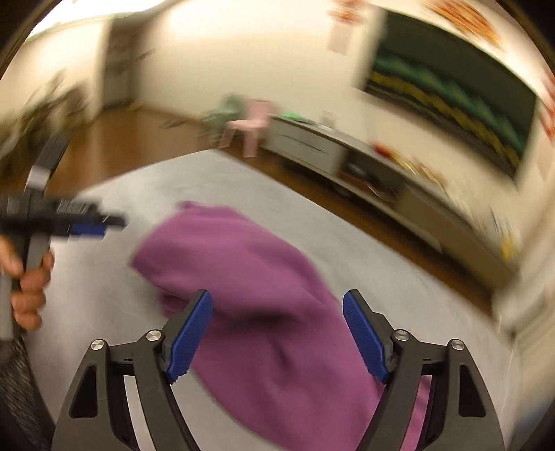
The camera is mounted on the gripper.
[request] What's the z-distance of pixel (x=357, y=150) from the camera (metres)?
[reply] 1.34 m.
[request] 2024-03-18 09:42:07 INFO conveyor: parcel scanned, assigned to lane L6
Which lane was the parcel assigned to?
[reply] Lane L6
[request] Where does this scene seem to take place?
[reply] A room with a large pale table
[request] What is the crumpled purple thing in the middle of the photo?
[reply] It is a piece of cloth, possibly a garment.
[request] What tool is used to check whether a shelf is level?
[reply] A spirit level
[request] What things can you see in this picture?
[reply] There is a crumpled cloth, a pair of gripper fingers with blue tips, another black gripper at the left, a small chair, a long low unit along the wall and a dark board above it.
